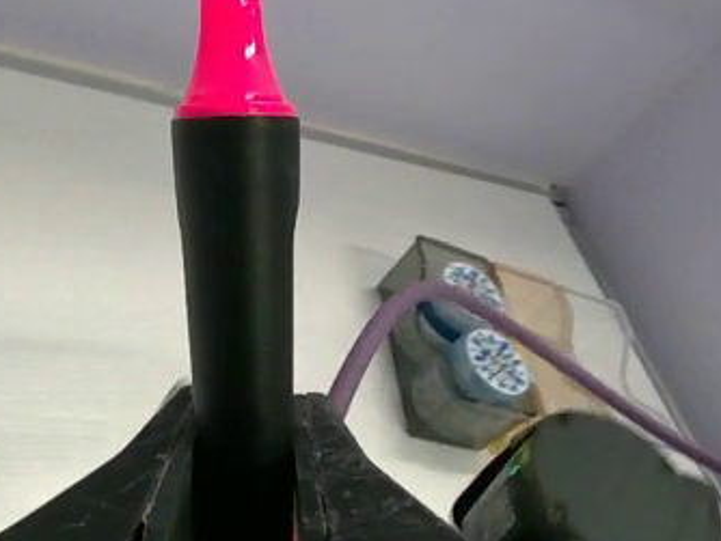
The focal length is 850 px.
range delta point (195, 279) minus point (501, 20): -72.6 cm
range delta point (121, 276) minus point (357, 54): -23.5 cm
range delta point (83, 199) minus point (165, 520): 51.7 cm
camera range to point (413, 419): 64.6 cm
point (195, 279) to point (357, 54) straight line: 73.1 cm
